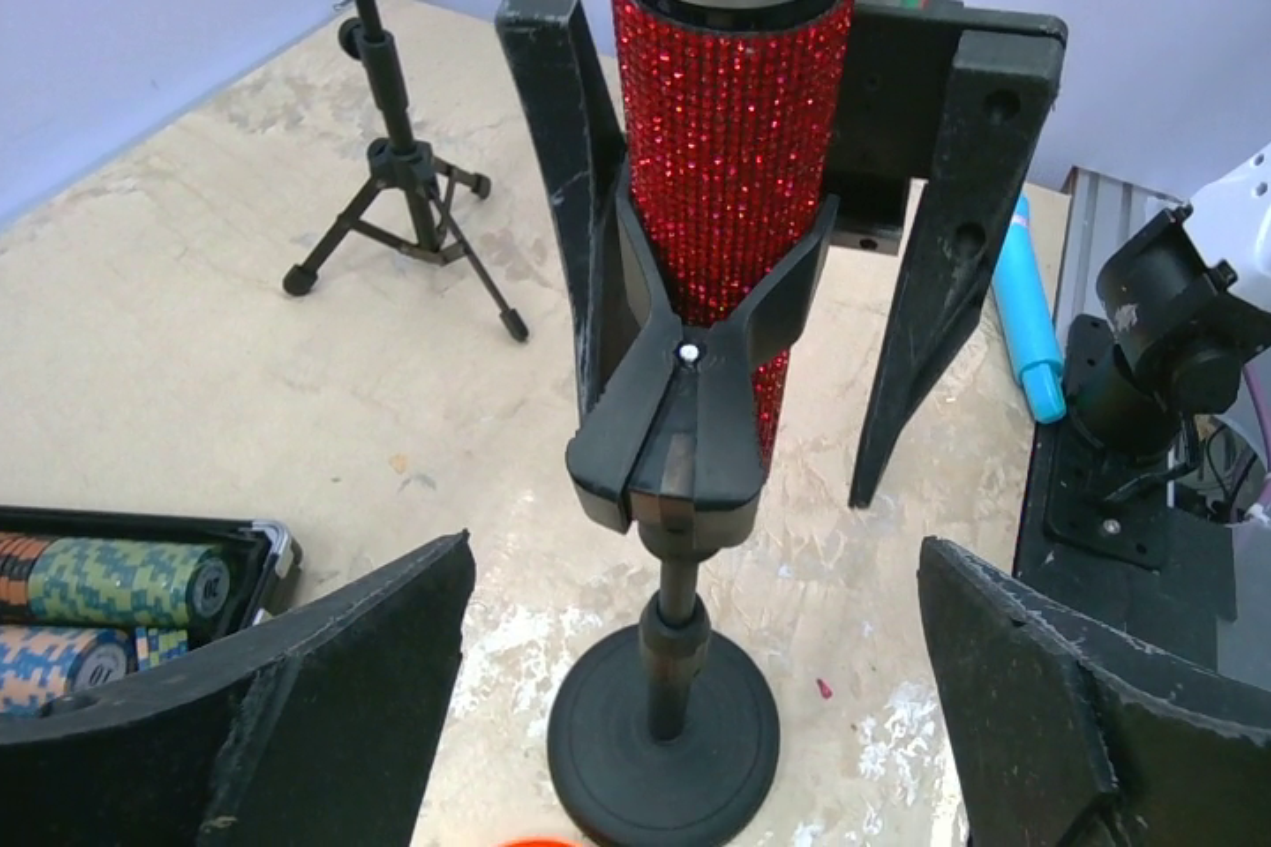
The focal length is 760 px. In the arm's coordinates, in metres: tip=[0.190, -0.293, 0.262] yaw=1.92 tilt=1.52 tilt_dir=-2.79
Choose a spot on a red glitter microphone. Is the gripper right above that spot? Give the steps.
Red glitter microphone: at (731, 62)
Where the gripper would land: (694, 554)
Error right in the picture ≈ 0.002 m
Error up in the picture ≈ 0.048 m
Picture right, in the arm's axes = (cos(yaw), sin(yaw)) = (cos(1.92), sin(1.92)) = (-0.342, 0.940)
Picture up, in the arm's axes = (-sin(yaw), cos(yaw)) = (-0.940, -0.342)
Move = error right × picture right + error up × picture up = 0.002 × (-0.342, 0.940) + 0.048 × (-0.940, -0.342) = (-0.046, -0.015) m
Goal = tip + move = (0.190, -0.293) + (-0.046, -0.015) = (0.144, -0.308) m
Length of the move = √((-0.046)² + (-0.015)²) = 0.048 m
Lined up (within 0.02 m)? 0.048 ≥ 0.02, so no
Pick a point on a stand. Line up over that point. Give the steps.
Stand: at (408, 168)
Where the gripper would land: (694, 554)
Error right in the picture ≈ -0.179 m
Error up in the picture ≈ 0.332 m
Picture right, in the arm's axes = (cos(yaw), sin(yaw)) = (cos(1.92), sin(1.92)) = (-0.342, 0.940)
Picture up, in the arm's axes = (-sin(yaw), cos(yaw)) = (-0.940, -0.342)
Move = error right × picture right + error up × picture up = -0.179 × (-0.342, 0.940) + 0.332 × (-0.940, -0.342) = (-0.251, -0.282) m
Goal = tip + move = (0.190, -0.293) + (-0.251, -0.282) = (-0.061, -0.575) m
Length of the move = √((-0.251)² + (-0.282)²) = 0.378 m
Lined up already (within 0.02 m)? 0.378 ≥ 0.02, so no
